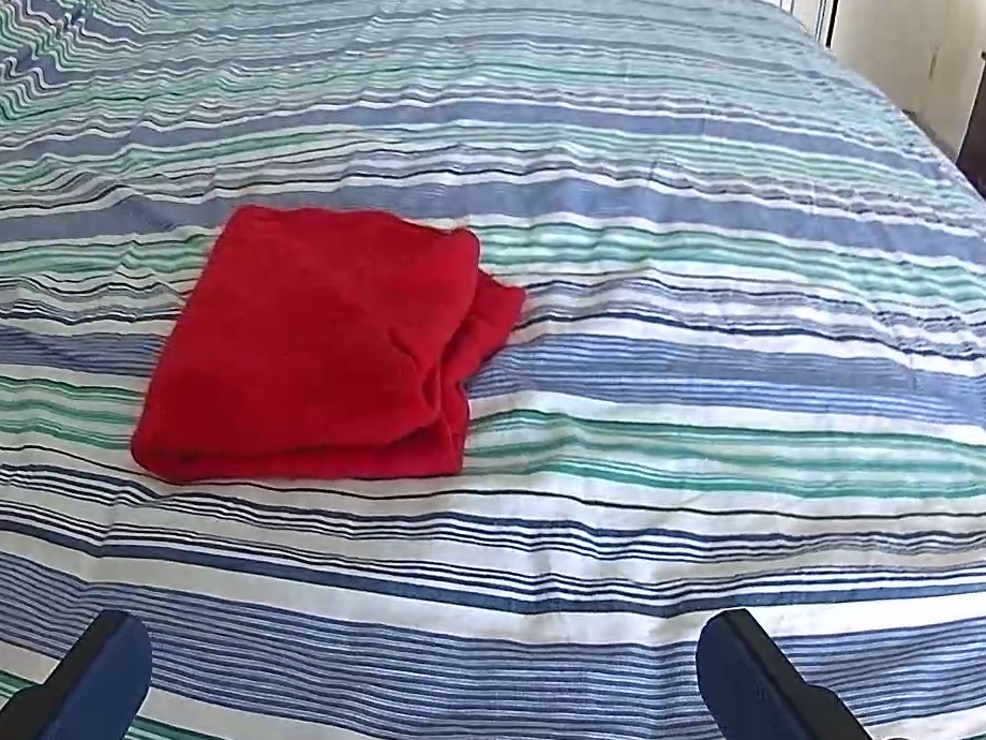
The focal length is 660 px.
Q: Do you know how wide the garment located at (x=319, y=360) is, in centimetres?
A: 19.6 cm.
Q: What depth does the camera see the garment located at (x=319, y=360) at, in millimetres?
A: 352 mm.
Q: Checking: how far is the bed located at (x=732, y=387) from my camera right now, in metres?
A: 0.357 m.
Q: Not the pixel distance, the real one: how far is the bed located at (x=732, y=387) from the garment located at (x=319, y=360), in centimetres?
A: 23.8 cm.
